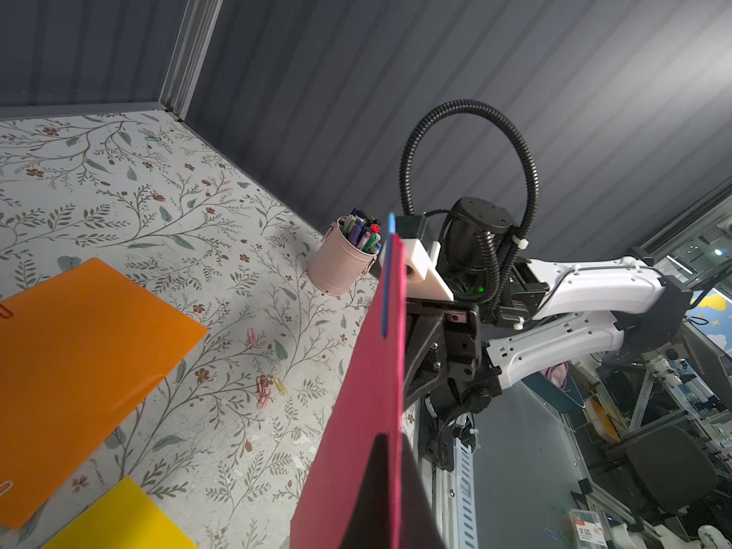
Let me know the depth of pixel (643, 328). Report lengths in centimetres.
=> 42.0 cm
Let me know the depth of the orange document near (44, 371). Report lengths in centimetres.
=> 30.0 cm
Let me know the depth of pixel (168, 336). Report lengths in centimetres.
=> 38.0 cm
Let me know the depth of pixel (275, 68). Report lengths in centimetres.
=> 65.7 cm
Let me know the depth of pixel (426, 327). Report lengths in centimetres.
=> 28.2 cm
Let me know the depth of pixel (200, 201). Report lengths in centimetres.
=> 55.9 cm
